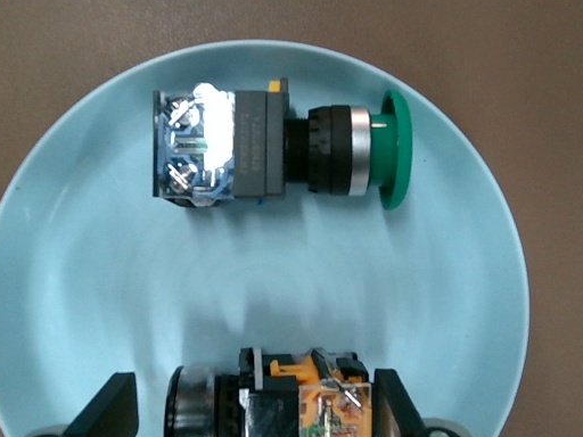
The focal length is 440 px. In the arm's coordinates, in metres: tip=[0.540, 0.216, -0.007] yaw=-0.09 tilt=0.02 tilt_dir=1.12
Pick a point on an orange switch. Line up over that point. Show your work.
Orange switch: at (271, 429)
Where the gripper would land: (257, 383)
Gap right in the image ~ 0.006 m
Gap up in the image ~ -0.002 m
Image right, in the arm's axes = (cos(yaw), sin(yaw)) = (cos(-0.09), sin(-0.09)) = (0.996, -0.090)
Image up, in the arm's axes = (-sin(yaw), cos(yaw)) = (0.090, 0.996)
Move = gap right * image right + gap up * image up = 0.006 * (0.996, -0.090) + (-0.002) * (0.090, 0.996) = (0.006, -0.003) m
Goal = tip + move = (0.540, 0.216) + (0.006, -0.003) = (0.546, 0.213) m
Distance to move = sqrt(0.006**2 + (-0.003)**2) = 0.007 m
Already lined up (within 0.02 m)? 0.007 < 0.02, so yes
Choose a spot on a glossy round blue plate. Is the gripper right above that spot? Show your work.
Glossy round blue plate: at (55, 281)
Where the gripper would land: (257, 383)
Gap right in the image ~ -0.072 m
Gap up in the image ~ 0.041 m
Image right, in the arm's axes = (cos(yaw), sin(yaw)) = (cos(-0.09), sin(-0.09)) = (0.996, -0.090)
Image up, in the arm's axes = (-sin(yaw), cos(yaw)) = (0.090, 0.996)
Move = gap right * image right + gap up * image up = -0.072 * (0.996, -0.090) + 0.041 * (0.090, 0.996) = (-0.068, 0.047) m
Goal = tip + move = (0.540, 0.216) + (-0.068, 0.047) = (0.472, 0.263) m
Distance to move = sqrt((-0.068)**2 + 0.047**2) = 0.083 m
Lined up (within 0.02 m)? 0.083 >= 0.02, so no
